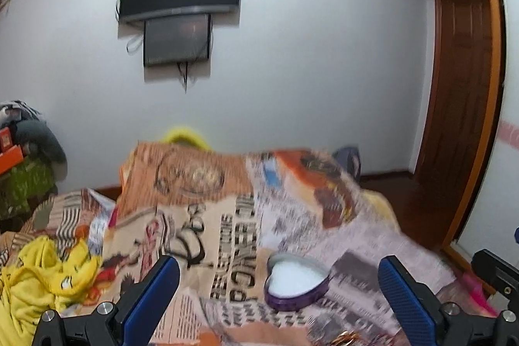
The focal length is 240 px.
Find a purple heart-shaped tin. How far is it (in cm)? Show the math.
Position in the image: (296, 282)
Edge pixels: (265, 279), (329, 288)
Size in the image = √((329 − 265)² + (288 − 279)²) = 65 px
Real size ≈ 9.5 cm
Depth = focal length × real size / size in the image = 240 × 9.5 / 65 = 35.1 cm
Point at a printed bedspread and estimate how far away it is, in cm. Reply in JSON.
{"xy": [231, 212], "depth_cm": 48.8}
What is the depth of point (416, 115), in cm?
192.5
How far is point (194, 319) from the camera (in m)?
0.245
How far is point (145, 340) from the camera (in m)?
0.067
